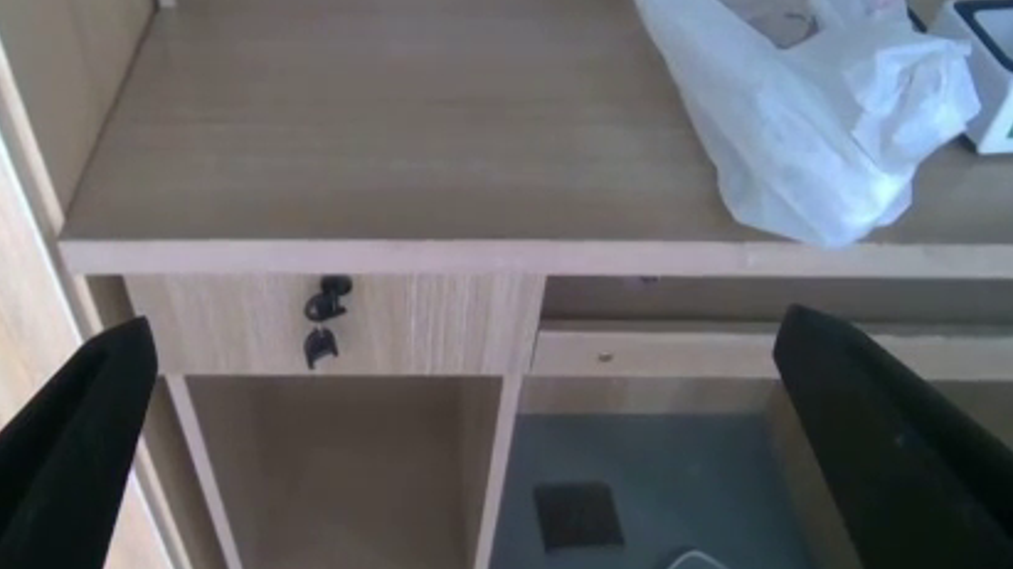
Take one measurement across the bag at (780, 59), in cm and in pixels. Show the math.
Real size ~ 15.4 cm
Opposite edges: (685, 103), (905, 3)
Size in pixels = sqrt((905 - 685)**2 + (103 - 3)**2) = 242 px
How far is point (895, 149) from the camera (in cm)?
42.4
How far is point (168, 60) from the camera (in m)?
0.619
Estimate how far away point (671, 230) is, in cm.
50.3
